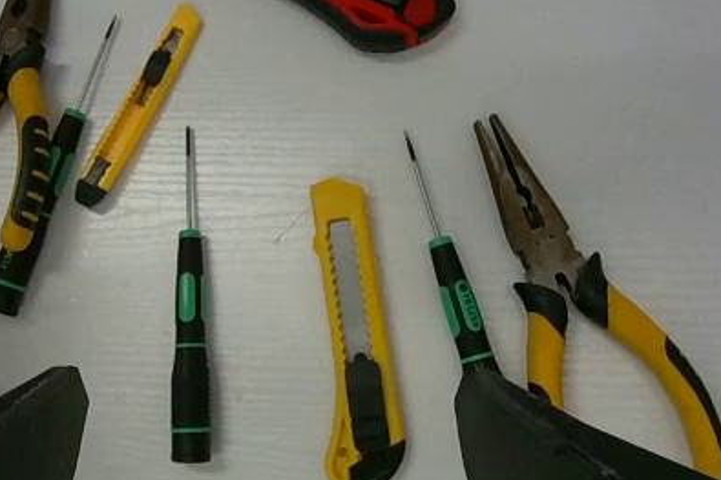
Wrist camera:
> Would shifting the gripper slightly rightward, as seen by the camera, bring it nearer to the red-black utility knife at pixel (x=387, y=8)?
Yes.
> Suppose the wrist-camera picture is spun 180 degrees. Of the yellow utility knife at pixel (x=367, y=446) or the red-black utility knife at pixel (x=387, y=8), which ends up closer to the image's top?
The yellow utility knife.
